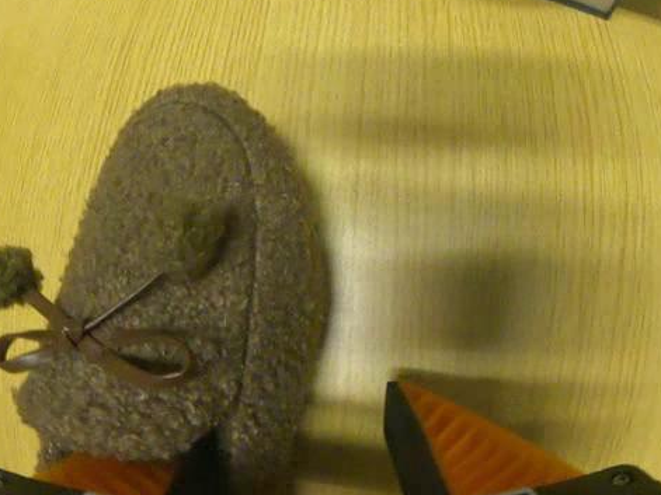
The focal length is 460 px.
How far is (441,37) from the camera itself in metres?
0.184

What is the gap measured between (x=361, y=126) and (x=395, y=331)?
96 mm

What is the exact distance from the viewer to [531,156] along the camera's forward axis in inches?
6.84

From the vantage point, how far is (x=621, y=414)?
15.6 centimetres

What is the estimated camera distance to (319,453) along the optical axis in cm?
17.0

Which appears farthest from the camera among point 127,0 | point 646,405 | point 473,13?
point 127,0

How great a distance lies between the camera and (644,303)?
16.1 cm

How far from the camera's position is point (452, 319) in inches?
6.72

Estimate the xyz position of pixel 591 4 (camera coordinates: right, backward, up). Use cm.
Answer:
(12.8, -16.5, 12.9)

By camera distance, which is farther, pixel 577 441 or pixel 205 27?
pixel 205 27

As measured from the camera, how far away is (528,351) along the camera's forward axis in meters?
0.165

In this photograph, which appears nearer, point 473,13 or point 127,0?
point 473,13

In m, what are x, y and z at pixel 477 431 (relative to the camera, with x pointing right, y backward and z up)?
(0.041, -0.115, -0.059)

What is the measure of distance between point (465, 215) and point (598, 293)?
0.223 feet

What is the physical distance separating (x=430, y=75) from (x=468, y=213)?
0.235 feet

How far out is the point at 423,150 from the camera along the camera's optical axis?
180mm

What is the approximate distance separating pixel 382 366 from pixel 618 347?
0.326ft

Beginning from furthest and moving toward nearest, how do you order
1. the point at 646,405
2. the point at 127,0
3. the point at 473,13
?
the point at 127,0, the point at 473,13, the point at 646,405

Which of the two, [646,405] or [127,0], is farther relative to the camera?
[127,0]

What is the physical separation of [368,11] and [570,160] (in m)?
0.121

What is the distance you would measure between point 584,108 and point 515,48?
44 mm

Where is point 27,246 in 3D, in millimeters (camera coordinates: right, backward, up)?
(-154, -199, -2)

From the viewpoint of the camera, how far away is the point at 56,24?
21.8 centimetres
